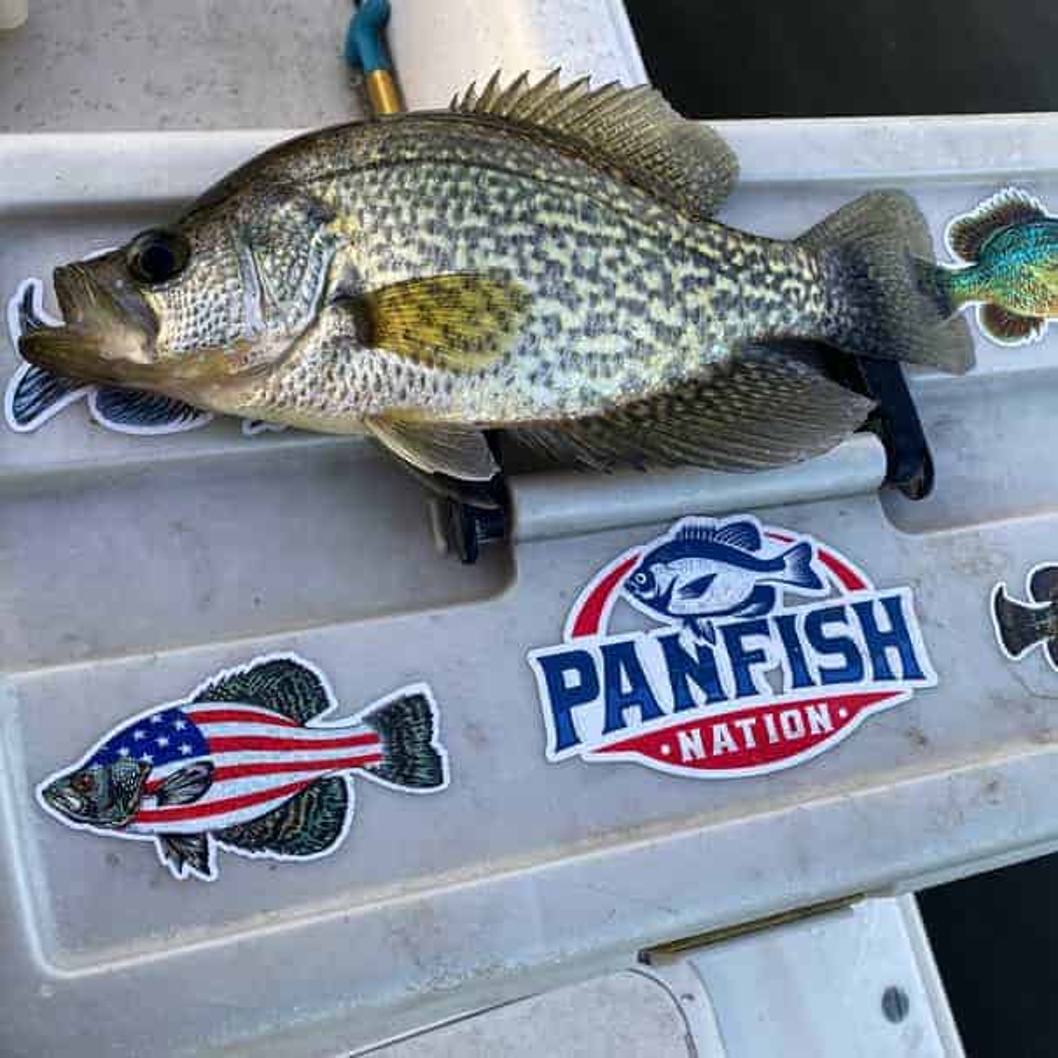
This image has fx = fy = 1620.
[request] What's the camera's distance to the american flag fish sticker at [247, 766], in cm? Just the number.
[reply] 41.1
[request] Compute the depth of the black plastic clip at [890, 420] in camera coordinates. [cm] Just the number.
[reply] 49.3
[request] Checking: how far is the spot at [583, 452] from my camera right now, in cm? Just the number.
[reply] 44.8
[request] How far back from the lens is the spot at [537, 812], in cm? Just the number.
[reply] 43.0
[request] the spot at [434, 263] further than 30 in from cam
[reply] Nope.
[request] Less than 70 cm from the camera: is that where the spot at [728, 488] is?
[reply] Yep.
